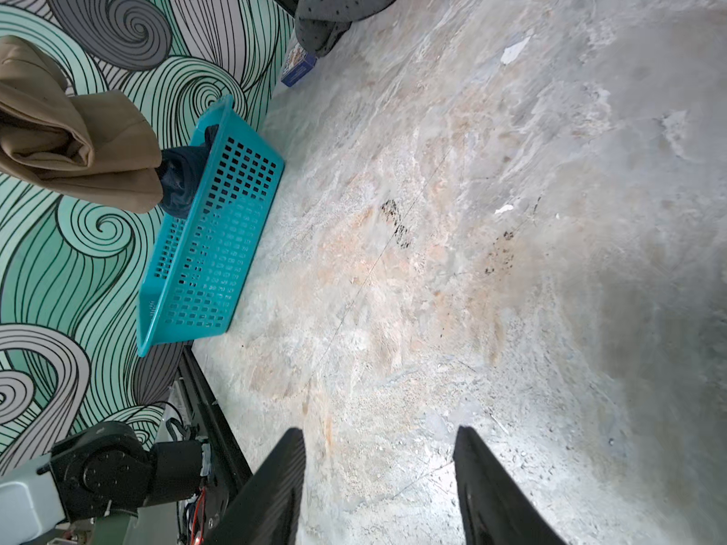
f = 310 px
| gripper-frame offset to the tan roll | left by 29.3 centimetres; up by 5.9 centimetres; forward by 25.1 centimetres |
| axial distance tip to the basket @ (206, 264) | 31.9 centimetres |
| the basket sideways correction | left by 22.8 centimetres |
